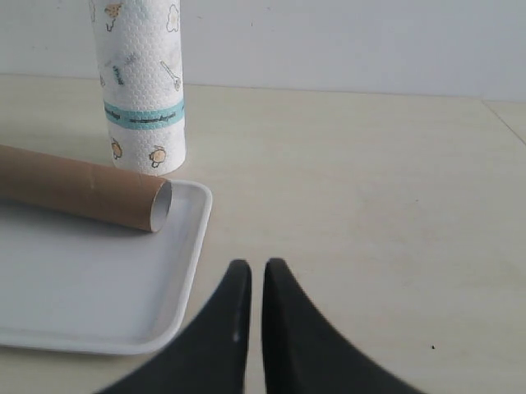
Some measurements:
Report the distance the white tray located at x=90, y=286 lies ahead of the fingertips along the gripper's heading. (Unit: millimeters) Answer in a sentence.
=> The forward offset of the white tray located at x=90, y=286 from the gripper's fingertips along the gripper's axis is 173 millimeters.
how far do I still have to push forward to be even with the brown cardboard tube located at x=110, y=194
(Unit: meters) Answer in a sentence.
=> In the pointing direction, the distance still to close between the jaws and the brown cardboard tube located at x=110, y=194 is 0.227 meters.
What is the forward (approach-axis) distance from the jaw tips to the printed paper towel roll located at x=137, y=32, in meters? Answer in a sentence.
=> Projected onto the approach axis, the distance from the fingertips to the printed paper towel roll located at x=137, y=32 comes to 0.286 meters.
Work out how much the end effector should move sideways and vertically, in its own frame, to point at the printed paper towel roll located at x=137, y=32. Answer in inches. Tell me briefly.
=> Move 4.2 inches to the left and 2.7 inches up.
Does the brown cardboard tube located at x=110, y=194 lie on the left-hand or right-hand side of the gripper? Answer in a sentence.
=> Aligning the TCP with the brown cardboard tube located at x=110, y=194 requires a shift to the left.
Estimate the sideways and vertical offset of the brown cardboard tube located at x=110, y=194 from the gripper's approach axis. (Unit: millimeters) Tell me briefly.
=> Move 128 millimeters to the left and 64 millimeters down.
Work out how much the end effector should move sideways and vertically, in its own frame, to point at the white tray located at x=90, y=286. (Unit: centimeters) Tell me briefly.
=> You'd move 13.3 centimeters to the left and 12.0 centimeters down.
